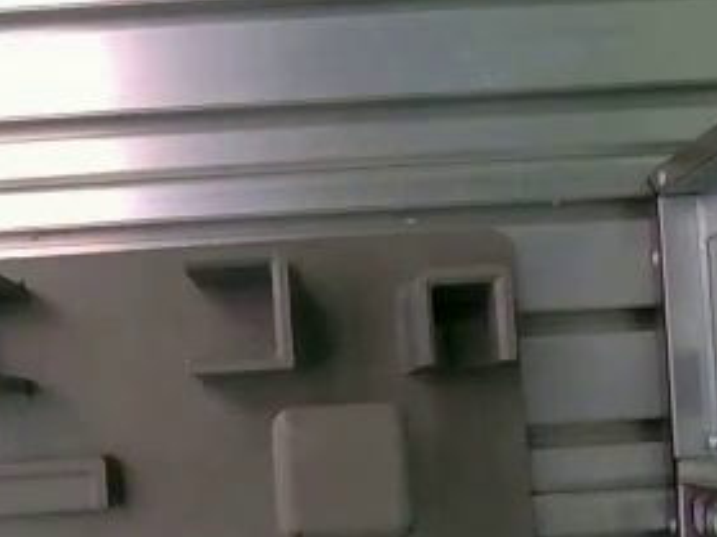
For this image, determine the depth of the spot at pixel (533, 358). Answer in millimetres. Leave out the unit.
Answer:
362
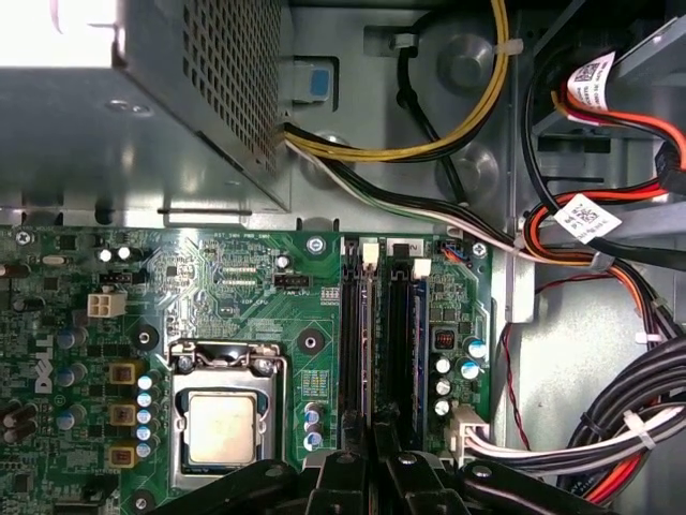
For this image, determine the depth of the spot at pixel (342, 212). Answer in millimetres. Leave out the unit.
Answer:
199
